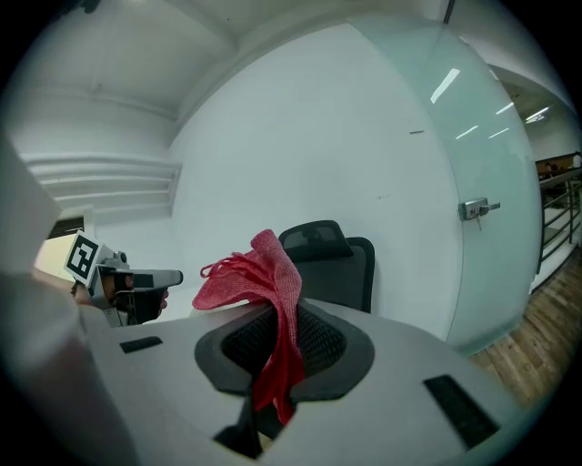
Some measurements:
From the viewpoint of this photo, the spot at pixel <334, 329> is 6.2 centimetres away.
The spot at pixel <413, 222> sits 52.5 centimetres from the camera.
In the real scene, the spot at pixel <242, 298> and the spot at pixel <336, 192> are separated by 67.7 centimetres, point to point.
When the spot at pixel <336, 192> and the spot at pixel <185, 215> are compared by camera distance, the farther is the spot at pixel <185, 215>.
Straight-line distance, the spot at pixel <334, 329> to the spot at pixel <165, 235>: 208.3 centimetres.
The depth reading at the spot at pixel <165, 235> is 137.7 centimetres.
